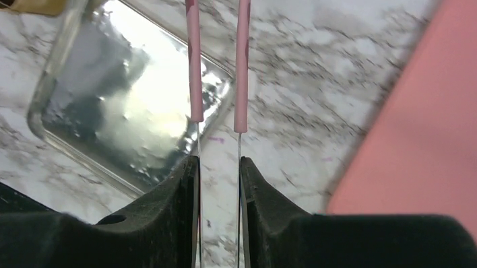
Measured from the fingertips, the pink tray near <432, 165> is 10.0 in away.
